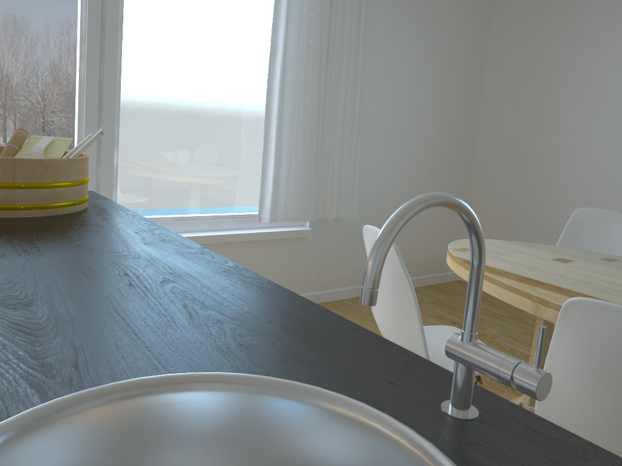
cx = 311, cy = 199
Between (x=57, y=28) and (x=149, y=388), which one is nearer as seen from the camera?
(x=149, y=388)

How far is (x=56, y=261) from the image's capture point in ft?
3.00

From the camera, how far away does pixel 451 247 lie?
7.97 ft

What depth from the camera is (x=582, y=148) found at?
3849 millimetres

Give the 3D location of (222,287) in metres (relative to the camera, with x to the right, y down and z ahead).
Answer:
(-0.14, 0.14, 0.85)

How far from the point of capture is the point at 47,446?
1.49 feet

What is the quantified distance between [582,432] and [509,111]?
11.3 ft

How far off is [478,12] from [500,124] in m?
0.92

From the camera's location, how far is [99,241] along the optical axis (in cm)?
108

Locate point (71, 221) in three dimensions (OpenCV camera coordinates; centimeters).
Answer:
(-55, 5, 125)

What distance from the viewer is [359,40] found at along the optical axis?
357 cm

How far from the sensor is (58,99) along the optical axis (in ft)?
8.76

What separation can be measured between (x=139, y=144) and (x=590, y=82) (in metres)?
3.08

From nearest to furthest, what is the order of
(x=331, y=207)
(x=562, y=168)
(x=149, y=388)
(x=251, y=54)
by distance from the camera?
(x=149, y=388)
(x=251, y=54)
(x=331, y=207)
(x=562, y=168)

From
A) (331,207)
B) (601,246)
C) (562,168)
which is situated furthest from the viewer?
(562,168)

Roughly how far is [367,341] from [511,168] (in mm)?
3960

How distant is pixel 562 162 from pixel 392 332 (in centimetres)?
277

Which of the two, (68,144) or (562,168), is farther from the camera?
(562,168)

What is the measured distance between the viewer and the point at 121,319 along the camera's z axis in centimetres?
68

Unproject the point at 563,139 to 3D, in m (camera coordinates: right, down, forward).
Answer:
(1.86, -0.44, 3.96)

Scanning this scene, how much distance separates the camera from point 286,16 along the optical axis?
3.18 m

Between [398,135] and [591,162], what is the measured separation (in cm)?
136
